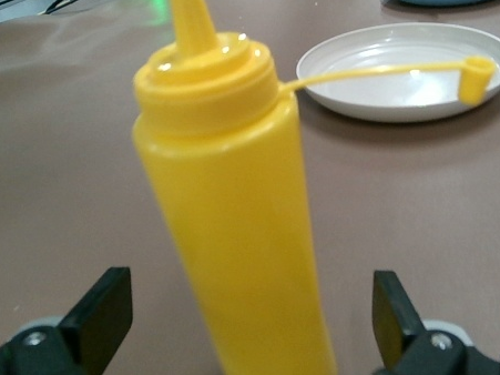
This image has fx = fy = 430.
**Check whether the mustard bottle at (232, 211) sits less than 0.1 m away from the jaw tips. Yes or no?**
Yes.

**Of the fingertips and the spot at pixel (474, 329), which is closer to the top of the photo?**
The fingertips.

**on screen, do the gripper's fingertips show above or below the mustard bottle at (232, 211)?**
Below.

